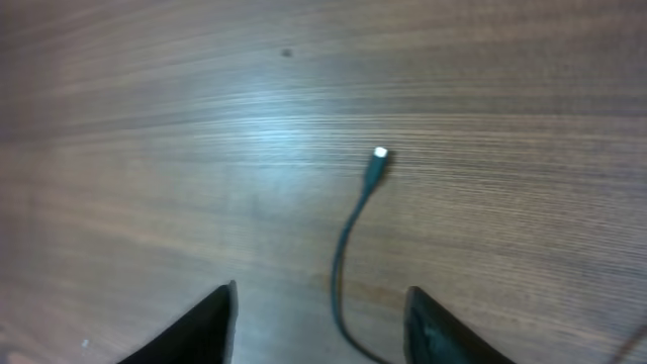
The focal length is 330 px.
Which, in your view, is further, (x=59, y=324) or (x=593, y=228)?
(x=59, y=324)

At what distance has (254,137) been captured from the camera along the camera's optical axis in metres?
0.321

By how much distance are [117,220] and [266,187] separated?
221 mm

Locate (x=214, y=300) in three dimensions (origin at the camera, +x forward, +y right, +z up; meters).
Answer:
(0.081, -0.026, -0.030)

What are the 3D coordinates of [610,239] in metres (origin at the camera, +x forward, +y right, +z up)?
(0.210, 0.188, -0.038)

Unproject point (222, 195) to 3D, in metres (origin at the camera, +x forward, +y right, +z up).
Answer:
(0.336, -0.100, -0.015)

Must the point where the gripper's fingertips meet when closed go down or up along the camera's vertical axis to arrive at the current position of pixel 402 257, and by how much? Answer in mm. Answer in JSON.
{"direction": "down", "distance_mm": 27}

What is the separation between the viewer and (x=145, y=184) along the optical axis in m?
0.382

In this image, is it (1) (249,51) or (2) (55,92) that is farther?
(2) (55,92)

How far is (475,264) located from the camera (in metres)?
0.242

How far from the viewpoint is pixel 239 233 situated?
0.328m

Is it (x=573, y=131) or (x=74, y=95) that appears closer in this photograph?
(x=573, y=131)

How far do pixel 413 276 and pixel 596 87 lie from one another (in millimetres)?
181

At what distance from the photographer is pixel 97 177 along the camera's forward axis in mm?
417

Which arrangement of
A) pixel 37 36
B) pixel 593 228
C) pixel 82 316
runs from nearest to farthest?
pixel 593 228, pixel 82 316, pixel 37 36

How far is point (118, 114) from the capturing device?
40.2 cm

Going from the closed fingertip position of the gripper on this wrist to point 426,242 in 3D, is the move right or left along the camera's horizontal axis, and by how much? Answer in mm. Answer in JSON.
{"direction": "right", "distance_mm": 83}

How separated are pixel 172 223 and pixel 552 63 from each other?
37.7 cm

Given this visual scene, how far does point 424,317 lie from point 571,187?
0.668 feet

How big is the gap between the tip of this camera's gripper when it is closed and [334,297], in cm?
20.4

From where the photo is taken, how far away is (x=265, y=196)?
315mm

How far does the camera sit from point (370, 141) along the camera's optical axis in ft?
0.900

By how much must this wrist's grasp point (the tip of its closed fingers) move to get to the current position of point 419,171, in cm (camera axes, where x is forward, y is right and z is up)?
(16.4, 7.8, 4.2)

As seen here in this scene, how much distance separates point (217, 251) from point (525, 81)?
0.308m

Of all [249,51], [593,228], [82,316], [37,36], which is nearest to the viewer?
[593,228]

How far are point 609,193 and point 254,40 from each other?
31.2cm

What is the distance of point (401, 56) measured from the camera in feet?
0.867
